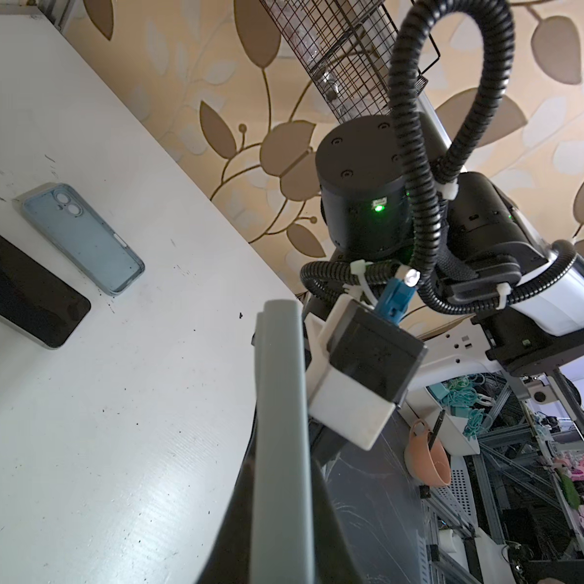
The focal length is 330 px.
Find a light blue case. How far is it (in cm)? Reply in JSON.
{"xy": [56, 209], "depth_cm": 42.3}
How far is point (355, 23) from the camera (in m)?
0.49
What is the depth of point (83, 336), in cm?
38.5
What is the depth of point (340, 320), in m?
0.13
